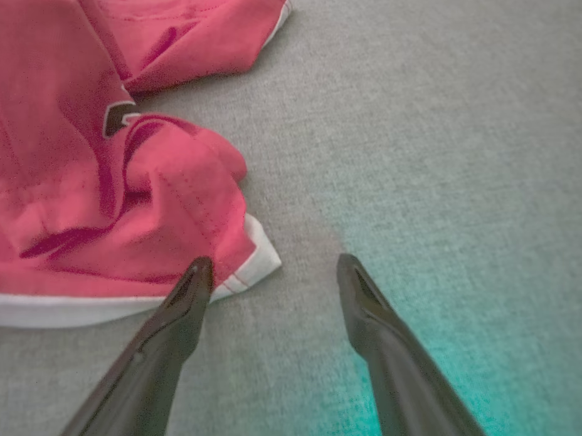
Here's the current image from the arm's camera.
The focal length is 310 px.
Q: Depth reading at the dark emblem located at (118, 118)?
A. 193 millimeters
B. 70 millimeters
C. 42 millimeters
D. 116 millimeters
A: D
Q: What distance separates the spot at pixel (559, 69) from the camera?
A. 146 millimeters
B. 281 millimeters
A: A
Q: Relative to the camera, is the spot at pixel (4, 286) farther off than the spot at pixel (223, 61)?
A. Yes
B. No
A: B
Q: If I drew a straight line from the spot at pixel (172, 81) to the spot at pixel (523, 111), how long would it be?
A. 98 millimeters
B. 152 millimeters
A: B
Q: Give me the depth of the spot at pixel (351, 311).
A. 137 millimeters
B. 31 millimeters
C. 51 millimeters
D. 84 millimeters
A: D
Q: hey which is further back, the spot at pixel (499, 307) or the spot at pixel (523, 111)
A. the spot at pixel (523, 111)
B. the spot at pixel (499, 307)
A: A
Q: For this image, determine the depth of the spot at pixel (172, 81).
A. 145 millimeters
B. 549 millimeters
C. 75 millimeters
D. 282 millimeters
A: A
